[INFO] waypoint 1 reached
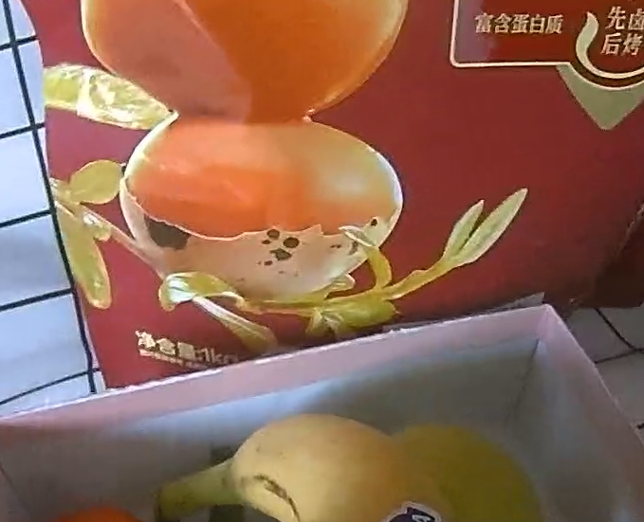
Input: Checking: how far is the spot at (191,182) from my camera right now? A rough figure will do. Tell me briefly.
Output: Roughly 21 cm from the viewpoint.
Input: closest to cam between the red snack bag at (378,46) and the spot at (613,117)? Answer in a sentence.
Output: It's the red snack bag at (378,46).
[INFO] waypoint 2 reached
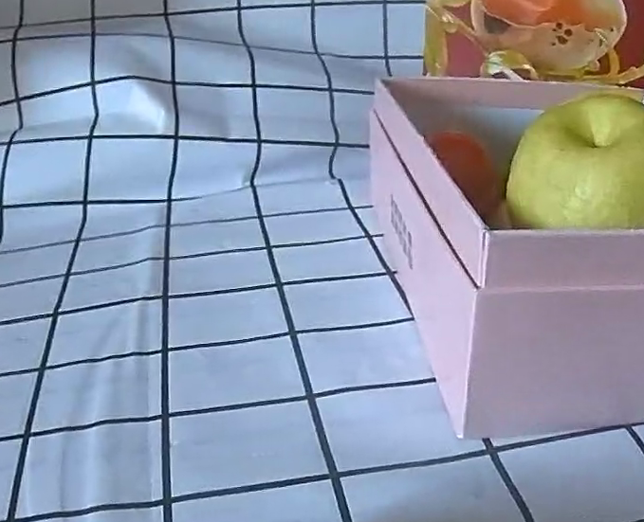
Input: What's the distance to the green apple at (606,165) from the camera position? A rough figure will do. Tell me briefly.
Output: 18 cm or so.
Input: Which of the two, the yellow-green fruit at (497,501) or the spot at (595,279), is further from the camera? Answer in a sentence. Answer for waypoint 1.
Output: The more distant is the spot at (595,279).
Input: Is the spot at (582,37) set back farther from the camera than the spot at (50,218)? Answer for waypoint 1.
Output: No
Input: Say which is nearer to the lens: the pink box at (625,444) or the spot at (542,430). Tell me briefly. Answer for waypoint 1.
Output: The pink box at (625,444).
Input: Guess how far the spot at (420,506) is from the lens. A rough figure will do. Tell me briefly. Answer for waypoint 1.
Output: Depth: 13 cm.
